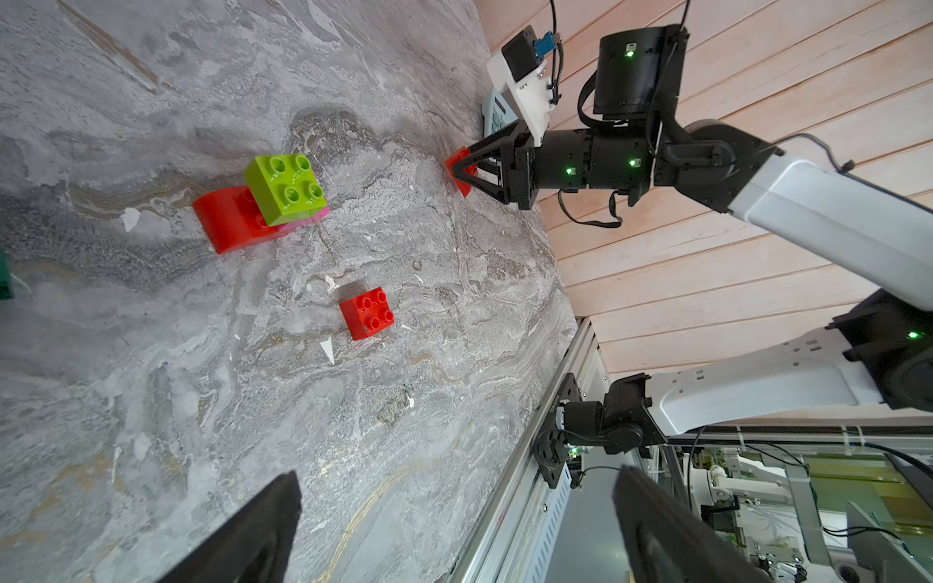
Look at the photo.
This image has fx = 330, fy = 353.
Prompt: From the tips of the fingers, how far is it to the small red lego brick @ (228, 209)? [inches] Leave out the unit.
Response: 7.8

